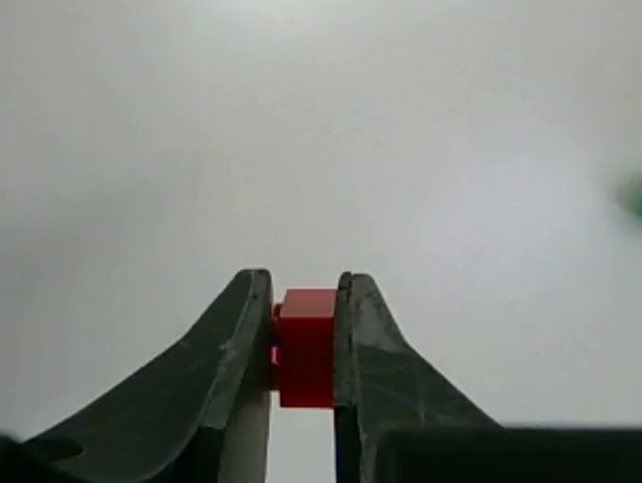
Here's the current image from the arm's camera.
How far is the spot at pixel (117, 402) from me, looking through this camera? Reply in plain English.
That's 9.1 centimetres.
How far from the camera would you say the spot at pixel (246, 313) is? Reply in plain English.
It's about 12.2 centimetres away.
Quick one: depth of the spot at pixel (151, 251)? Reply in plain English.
30.1 centimetres, roughly.
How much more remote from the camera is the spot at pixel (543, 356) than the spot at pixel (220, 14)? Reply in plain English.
By about 6.4 centimetres.
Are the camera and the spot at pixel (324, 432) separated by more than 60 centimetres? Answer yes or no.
no
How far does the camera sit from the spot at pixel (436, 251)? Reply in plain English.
Depth: 32.1 centimetres.
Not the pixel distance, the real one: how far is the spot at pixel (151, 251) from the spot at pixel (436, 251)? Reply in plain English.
Roughly 10.6 centimetres.
